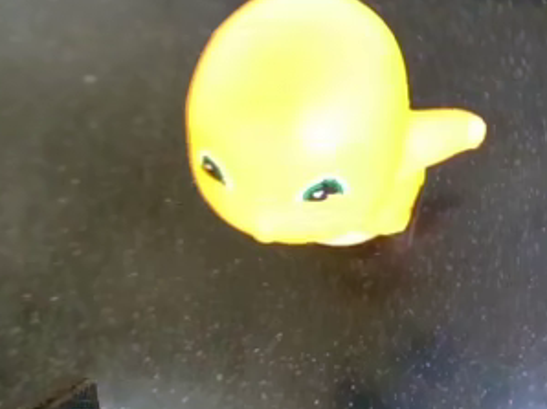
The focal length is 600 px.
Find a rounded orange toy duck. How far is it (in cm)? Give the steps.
Pixel: (314, 147)
Endpoints: (223, 216), (396, 44)
Size in pixels = sqrt((396 - 223)^2 + (216 - 44)^2) = 244 px
Physical size: about 6.4 cm
Distance = focal length * physical size / size in pixels = 600 * 6.4 / 244 = 15.7 cm
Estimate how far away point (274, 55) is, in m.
0.144
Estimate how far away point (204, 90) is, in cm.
14.8
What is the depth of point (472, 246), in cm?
26.6
